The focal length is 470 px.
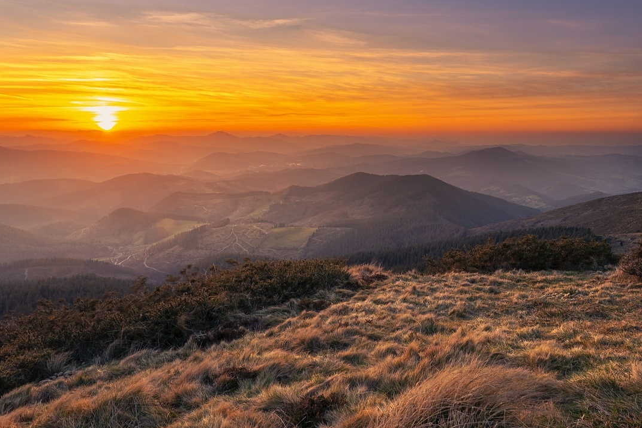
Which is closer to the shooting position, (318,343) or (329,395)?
(329,395)

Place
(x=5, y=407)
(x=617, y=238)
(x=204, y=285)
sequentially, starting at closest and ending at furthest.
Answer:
(x=5, y=407) < (x=204, y=285) < (x=617, y=238)

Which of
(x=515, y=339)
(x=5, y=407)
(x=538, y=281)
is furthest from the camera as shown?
(x=538, y=281)

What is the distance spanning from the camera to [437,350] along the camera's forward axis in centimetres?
813

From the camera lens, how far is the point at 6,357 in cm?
1405

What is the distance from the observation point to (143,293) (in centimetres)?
2071

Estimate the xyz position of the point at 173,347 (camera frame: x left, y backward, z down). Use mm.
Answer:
(3975, -13466, 3816)

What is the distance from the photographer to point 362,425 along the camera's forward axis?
16.5 ft

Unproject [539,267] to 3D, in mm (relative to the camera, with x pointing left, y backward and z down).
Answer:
(-9662, -19342, 2443)

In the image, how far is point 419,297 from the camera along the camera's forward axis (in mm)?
15055

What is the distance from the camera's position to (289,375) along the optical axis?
28.5 ft

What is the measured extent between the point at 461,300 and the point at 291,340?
5.33 metres

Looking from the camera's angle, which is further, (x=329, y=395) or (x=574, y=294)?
(x=574, y=294)

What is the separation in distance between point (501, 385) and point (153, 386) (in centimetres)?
652

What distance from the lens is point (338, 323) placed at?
12.4m

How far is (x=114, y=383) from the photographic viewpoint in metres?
9.92

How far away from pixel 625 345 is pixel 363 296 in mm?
10441

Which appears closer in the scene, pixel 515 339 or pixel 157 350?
pixel 515 339

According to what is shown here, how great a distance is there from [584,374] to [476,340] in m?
2.42

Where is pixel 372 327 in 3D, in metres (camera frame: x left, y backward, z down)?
(-1.37, -11.51, 2.91)

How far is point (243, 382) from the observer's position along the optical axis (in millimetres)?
8626

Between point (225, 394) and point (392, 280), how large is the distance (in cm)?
1333

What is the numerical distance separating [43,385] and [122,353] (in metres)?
2.51
